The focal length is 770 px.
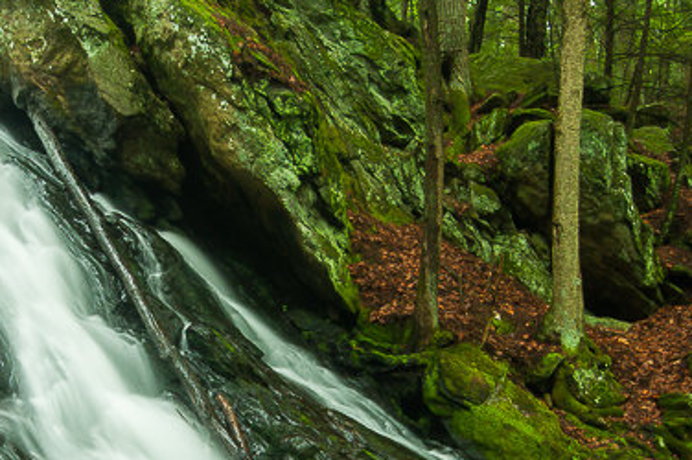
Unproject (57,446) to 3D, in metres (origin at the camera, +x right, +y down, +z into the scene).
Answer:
(-2.60, 1.95, 6.41)

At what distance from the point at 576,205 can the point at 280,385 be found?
16.9ft

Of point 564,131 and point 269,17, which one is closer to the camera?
point 564,131

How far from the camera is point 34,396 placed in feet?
22.5

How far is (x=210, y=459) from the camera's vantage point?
7.34 meters

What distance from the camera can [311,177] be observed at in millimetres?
11223

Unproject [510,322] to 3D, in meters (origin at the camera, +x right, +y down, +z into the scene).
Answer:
(2.36, 1.45, 12.00)

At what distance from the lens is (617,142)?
14.0 metres

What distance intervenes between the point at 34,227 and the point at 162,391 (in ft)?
9.57

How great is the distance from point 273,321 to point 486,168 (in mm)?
5641

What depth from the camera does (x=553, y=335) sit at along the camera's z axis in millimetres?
11597

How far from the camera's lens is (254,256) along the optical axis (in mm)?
11415

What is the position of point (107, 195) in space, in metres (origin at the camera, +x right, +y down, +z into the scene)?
(-3.47, -0.50, 10.80)

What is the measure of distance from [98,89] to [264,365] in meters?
4.23

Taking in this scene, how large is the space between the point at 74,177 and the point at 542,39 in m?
12.2

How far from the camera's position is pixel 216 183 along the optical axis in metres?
10.9

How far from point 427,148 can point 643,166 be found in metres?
6.62

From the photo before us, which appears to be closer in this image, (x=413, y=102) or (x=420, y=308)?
(x=420, y=308)

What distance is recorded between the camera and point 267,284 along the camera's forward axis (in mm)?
11293

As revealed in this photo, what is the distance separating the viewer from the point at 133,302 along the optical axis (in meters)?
8.92
